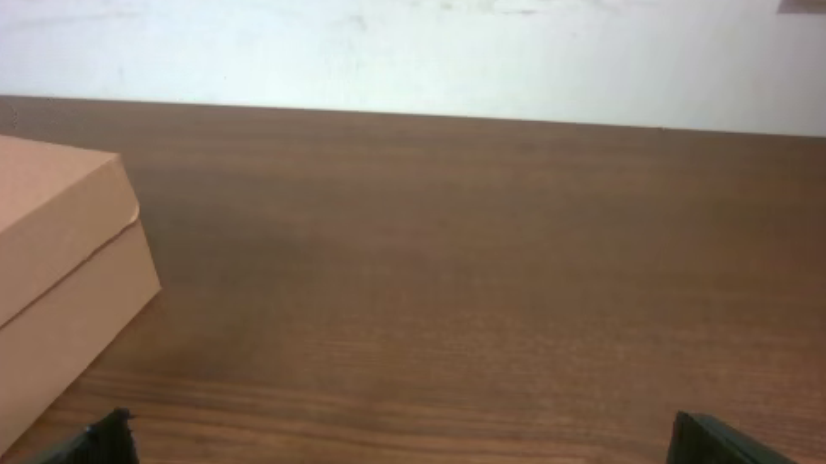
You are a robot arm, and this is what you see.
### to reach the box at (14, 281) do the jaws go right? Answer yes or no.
No

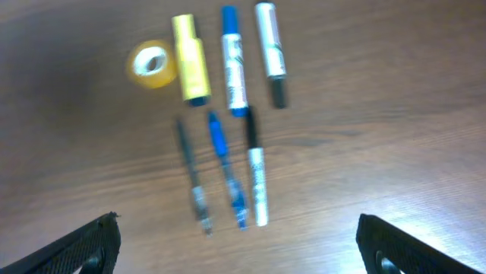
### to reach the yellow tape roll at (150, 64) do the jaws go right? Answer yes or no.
No

